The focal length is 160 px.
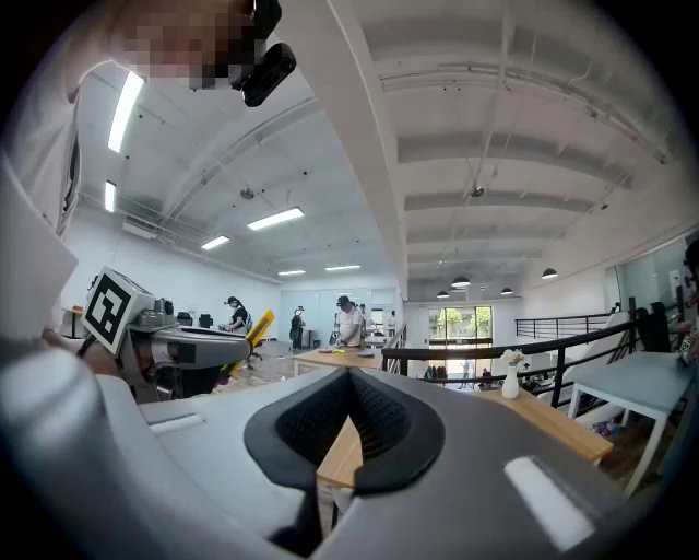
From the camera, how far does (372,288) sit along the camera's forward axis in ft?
19.892

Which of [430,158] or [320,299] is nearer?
[430,158]

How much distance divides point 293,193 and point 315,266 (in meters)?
3.610

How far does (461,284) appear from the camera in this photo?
13.275 ft

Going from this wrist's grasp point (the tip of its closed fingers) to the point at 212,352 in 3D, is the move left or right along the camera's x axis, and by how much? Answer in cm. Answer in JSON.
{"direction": "left", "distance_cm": 13.2}

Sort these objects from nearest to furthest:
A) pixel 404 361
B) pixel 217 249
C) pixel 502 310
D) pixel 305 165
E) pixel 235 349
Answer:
pixel 235 349 < pixel 404 361 < pixel 305 165 < pixel 217 249 < pixel 502 310

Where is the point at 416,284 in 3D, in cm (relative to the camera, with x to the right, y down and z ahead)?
(287.0, 12.3, 687.3)

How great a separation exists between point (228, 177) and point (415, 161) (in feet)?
10.989

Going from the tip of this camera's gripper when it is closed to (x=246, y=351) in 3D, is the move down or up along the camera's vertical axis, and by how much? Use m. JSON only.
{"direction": "down", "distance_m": 0.027}

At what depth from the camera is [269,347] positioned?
529.0cm

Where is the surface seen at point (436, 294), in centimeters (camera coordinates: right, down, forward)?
(373.0, 54.9, 670.1)

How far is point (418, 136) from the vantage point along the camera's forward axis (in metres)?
1.817

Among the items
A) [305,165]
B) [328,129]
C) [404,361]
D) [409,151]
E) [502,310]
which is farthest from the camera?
[502,310]

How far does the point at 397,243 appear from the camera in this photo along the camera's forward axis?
2014mm

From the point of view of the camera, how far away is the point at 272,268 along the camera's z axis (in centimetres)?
640.1

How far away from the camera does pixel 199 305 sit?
166.57 inches

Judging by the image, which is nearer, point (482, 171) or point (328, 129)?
point (328, 129)

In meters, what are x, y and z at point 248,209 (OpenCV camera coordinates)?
(-2.497, -1.783, 3.503)

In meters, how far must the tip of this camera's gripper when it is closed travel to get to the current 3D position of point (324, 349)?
2.393

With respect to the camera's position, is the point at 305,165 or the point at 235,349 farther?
the point at 305,165

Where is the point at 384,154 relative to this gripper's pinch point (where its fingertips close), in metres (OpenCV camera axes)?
(0.215, -0.817, 0.734)

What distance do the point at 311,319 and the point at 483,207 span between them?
6.339 m

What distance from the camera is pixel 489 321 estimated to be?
568.6cm

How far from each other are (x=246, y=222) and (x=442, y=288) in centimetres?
757.9

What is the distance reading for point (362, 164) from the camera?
2.956ft

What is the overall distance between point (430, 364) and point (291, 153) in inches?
369.50

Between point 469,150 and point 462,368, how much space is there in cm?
874.6
